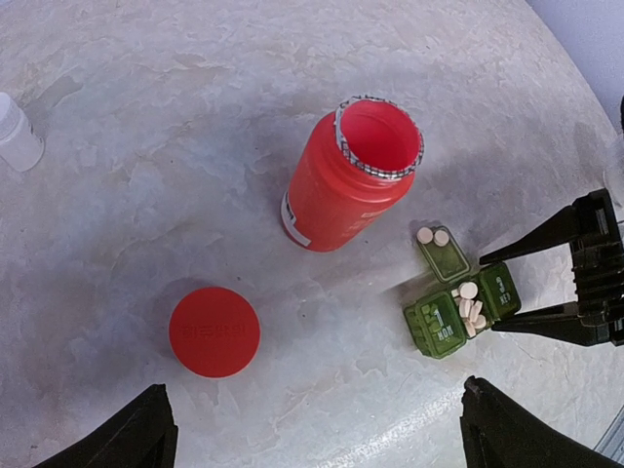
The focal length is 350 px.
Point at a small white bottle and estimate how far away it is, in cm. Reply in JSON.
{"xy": [22, 148], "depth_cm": 17.0}
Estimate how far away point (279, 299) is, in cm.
21.1
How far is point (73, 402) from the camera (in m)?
0.16
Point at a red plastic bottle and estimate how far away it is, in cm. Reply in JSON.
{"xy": [363, 153], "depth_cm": 14.2}
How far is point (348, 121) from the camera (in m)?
0.14
